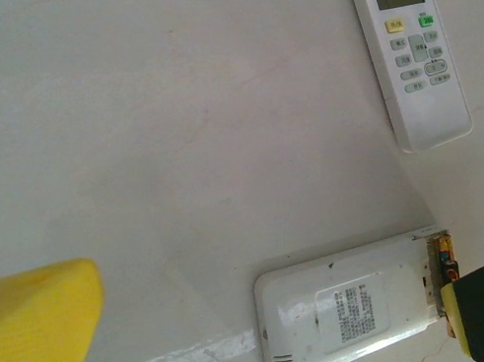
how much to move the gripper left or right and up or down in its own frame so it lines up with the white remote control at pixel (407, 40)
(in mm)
right 70 millimetres, then up 21 millimetres

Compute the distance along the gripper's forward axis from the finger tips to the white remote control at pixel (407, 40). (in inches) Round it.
7 inches

